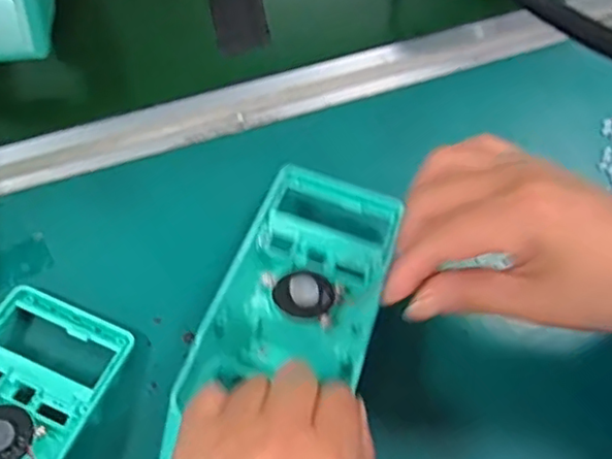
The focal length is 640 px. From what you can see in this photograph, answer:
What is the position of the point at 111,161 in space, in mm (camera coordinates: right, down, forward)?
(-133, -46, 422)

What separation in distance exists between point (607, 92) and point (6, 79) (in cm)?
42.8

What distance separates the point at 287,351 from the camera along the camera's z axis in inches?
13.73

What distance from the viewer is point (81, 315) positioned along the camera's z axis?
1.222 ft

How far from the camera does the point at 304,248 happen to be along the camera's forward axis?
36.9 centimetres

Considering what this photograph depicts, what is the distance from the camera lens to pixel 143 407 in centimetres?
36.0

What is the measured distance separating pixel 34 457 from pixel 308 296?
6.58 inches

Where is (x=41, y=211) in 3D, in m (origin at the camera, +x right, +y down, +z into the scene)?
(-0.171, -0.012, 0.401)

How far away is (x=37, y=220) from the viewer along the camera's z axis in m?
0.398

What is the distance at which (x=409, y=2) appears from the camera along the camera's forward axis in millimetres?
488

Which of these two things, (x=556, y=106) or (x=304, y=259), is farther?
(x=556, y=106)

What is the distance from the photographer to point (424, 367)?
37.1 cm

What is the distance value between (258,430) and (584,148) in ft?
1.031

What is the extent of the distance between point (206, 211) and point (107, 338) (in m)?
0.101

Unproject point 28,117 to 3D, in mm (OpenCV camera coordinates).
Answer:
(-196, -79, 433)

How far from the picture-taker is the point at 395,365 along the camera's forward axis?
0.367 meters

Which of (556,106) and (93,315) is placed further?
(556,106)

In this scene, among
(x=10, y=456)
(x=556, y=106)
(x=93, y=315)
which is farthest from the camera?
(x=556, y=106)

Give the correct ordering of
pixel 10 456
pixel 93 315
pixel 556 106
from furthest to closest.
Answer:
1. pixel 556 106
2. pixel 93 315
3. pixel 10 456

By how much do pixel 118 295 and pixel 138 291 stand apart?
0.013m

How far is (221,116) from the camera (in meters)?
0.435

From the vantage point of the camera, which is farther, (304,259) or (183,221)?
(183,221)

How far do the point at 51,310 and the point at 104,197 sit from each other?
0.083 metres
